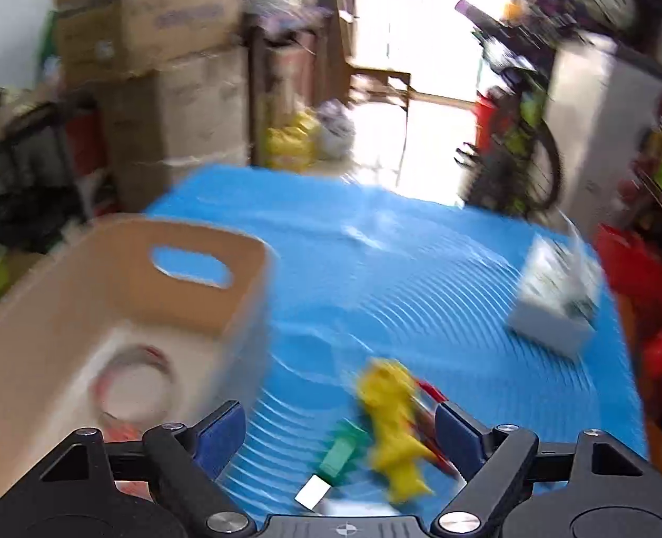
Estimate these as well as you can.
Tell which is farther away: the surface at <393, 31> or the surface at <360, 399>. surface at <393, 31>
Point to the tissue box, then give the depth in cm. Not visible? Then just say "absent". <556, 299>, 34.2 centimetres
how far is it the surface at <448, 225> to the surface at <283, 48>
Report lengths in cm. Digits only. 124.4
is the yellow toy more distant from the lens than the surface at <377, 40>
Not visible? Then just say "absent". no
